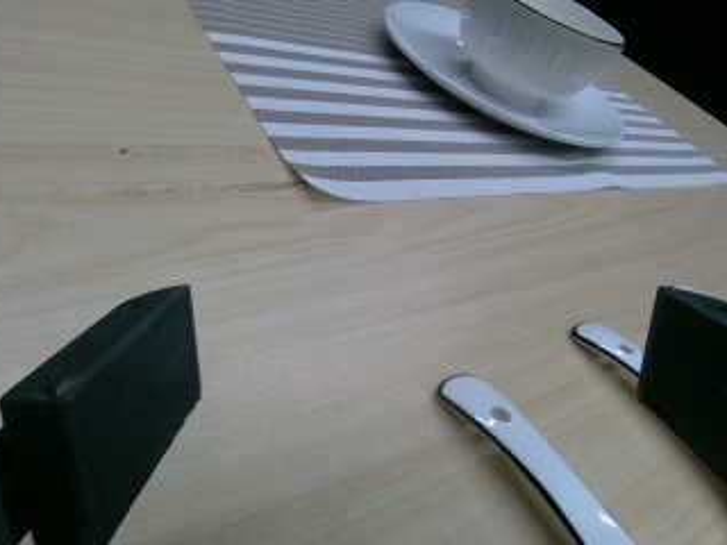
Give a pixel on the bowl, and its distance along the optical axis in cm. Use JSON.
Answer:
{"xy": [535, 44], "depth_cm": 30.1}

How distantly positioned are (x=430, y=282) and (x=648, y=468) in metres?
0.101

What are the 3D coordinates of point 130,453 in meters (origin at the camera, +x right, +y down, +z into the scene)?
(-0.031, 0.024, 0.067)

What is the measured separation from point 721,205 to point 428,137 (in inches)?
10.47

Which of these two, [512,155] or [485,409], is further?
[512,155]

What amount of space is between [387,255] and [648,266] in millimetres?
163

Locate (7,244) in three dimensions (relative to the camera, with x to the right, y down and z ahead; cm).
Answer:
(-10.4, -0.8, 14.6)

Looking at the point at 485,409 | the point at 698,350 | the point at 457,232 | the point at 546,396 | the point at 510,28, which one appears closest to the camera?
the point at 698,350

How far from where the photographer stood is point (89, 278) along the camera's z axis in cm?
14.7

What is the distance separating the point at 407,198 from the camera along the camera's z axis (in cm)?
23.3

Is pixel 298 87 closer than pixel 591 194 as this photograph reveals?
Yes

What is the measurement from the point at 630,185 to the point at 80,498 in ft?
1.227

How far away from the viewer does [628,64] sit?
25.23 inches

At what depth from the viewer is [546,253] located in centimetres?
24.2

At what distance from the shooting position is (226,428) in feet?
0.425

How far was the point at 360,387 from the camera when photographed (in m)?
0.152

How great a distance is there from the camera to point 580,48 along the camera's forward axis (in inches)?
11.76

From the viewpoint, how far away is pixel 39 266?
0.473ft
